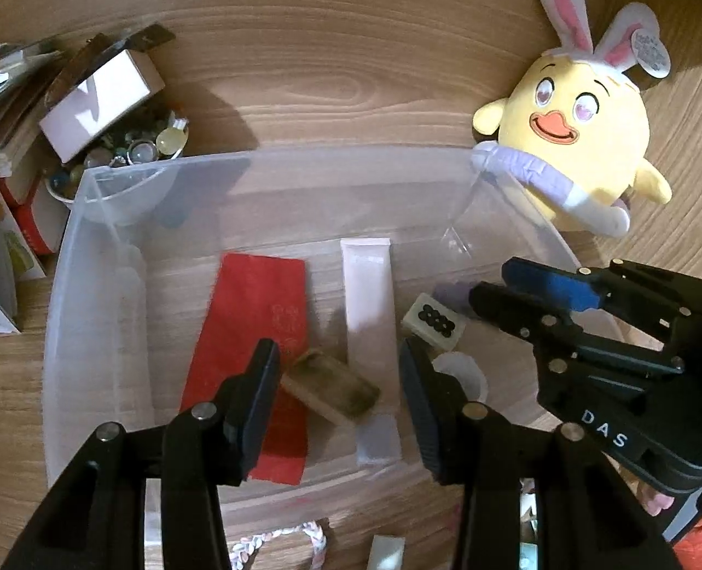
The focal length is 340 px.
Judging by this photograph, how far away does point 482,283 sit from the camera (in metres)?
0.158

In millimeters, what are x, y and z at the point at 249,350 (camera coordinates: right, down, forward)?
(-48, 32, 154)

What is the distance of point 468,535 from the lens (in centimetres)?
4.5

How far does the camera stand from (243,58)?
201mm

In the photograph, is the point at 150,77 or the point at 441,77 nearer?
the point at 150,77

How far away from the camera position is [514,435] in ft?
0.219

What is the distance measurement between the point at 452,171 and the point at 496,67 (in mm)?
171

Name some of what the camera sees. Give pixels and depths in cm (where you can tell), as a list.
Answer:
- tan block (331,390): 13.9 cm
- clear plastic bin (287,158)
- white tube (369,303): 19.4 cm
- small dotted tile (433,318): 18.8 cm
- red packet (254,336)

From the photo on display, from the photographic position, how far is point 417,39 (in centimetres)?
22.6

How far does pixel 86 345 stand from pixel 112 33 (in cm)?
21.3

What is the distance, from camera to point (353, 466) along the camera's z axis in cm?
15.2

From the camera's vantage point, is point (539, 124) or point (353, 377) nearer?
point (353, 377)

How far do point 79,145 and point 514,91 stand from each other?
367mm

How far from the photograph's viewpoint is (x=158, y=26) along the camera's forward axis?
5.17 inches

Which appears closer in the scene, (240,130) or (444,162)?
(444,162)

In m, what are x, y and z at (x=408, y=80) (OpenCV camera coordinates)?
(0.054, -0.184, 0.260)

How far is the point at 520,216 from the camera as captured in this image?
19.8 cm

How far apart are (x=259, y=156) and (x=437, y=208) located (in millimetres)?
140
